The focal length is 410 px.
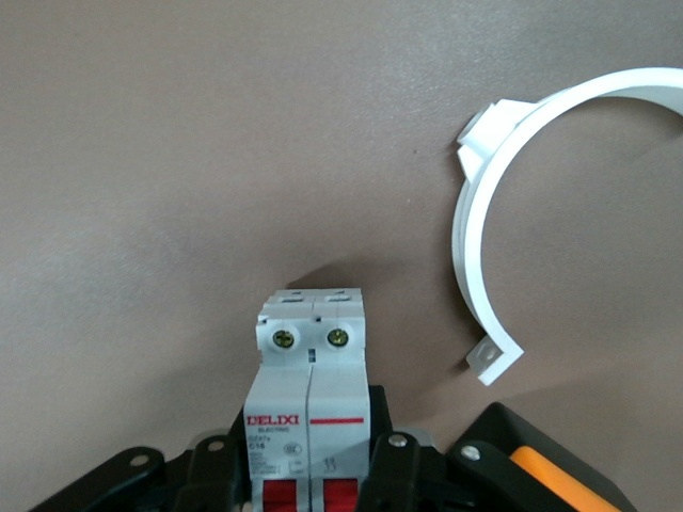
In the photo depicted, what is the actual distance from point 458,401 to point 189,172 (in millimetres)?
153

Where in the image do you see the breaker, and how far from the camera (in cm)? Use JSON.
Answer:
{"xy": [311, 406], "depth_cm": 11.9}

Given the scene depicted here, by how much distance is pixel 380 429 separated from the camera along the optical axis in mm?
126

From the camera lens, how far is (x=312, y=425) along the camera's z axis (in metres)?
0.12

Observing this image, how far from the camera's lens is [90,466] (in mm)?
199

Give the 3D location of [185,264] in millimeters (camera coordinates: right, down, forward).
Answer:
(-67, 3, 175)

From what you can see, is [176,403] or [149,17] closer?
[149,17]

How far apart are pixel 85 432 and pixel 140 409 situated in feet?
0.10

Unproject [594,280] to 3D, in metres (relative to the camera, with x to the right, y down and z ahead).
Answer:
(0.105, 0.009, 0.172)

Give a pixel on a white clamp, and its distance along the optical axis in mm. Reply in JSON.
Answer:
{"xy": [480, 223], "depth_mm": 151}

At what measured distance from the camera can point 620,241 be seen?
0.551 ft

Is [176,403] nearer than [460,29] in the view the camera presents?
No

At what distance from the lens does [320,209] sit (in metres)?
0.17

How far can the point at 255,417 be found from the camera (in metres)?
0.12

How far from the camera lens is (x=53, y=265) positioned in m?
0.18

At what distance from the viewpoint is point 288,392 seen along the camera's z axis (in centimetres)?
12.4

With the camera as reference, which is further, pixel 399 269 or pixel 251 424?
pixel 399 269

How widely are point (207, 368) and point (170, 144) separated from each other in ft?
0.32

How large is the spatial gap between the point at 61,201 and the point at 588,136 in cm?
21.4
